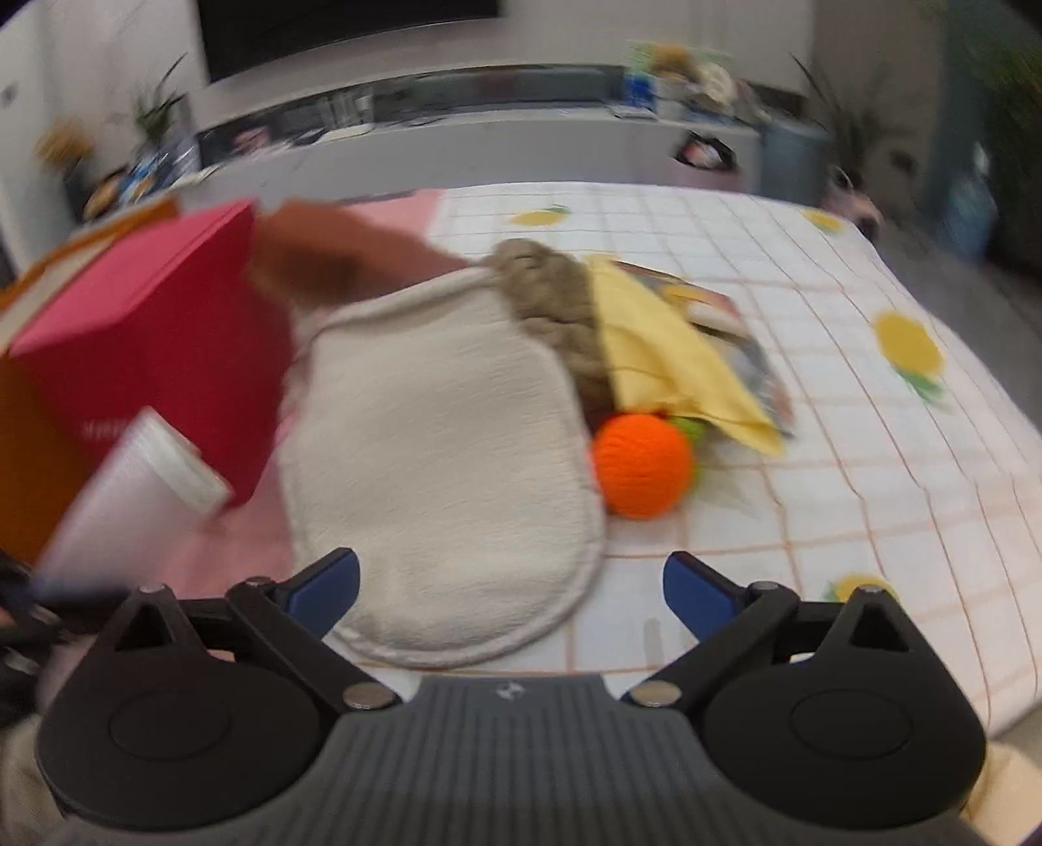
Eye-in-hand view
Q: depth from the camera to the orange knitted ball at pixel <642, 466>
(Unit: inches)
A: 7.3 inches
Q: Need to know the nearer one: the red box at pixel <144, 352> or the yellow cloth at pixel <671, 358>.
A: the red box
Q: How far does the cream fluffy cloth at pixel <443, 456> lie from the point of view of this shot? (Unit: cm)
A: 19.2 centimetres
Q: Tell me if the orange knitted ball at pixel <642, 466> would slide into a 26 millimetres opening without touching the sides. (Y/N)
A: N
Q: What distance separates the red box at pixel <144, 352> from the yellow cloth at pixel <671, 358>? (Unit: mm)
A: 220 millimetres
